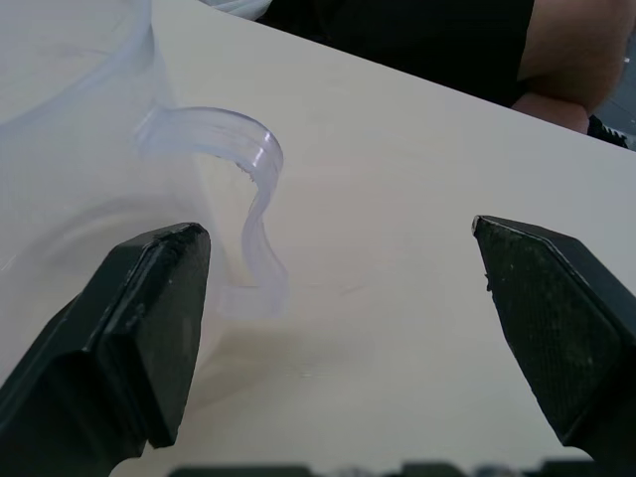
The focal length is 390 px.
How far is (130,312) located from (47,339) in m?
0.01

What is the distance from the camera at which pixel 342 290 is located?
0.17 meters

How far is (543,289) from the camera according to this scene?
0.07m

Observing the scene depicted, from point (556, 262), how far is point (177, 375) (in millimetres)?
71

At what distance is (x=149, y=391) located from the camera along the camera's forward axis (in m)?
0.06

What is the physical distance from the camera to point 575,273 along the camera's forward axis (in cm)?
6.4

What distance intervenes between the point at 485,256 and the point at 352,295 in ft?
0.26

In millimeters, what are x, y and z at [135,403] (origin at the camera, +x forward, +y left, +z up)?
(62, 29, -27)

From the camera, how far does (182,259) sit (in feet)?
0.25

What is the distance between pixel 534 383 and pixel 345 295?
0.10 m

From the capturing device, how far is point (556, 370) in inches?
2.65

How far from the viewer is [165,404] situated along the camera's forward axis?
0.215 ft

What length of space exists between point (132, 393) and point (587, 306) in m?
0.07

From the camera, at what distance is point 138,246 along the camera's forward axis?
7.1cm

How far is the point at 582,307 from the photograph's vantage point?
61 mm

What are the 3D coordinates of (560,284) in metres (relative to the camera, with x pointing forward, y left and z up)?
(0.066, -0.042, -0.008)

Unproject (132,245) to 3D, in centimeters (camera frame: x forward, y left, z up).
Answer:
(7.2, 3.5, -0.2)

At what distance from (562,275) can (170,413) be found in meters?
0.07
